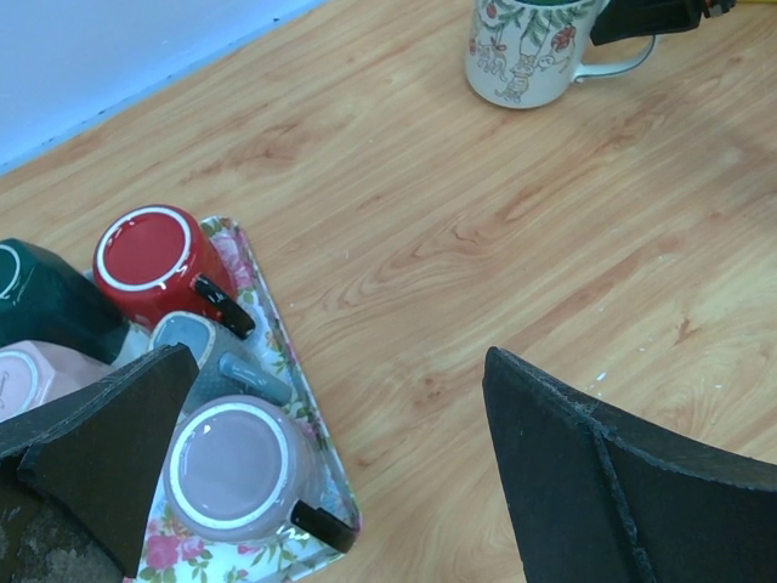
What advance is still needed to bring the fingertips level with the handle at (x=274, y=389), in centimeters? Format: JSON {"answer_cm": 9.7}
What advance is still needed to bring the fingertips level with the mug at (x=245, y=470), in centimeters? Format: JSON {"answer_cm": 3.1}
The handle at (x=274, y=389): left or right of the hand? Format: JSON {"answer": "left"}
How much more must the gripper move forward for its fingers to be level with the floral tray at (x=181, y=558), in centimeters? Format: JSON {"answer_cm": 0.6}
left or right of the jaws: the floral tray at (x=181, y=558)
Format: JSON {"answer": "left"}
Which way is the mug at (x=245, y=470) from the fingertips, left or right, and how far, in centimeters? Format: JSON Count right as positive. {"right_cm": -5.0}
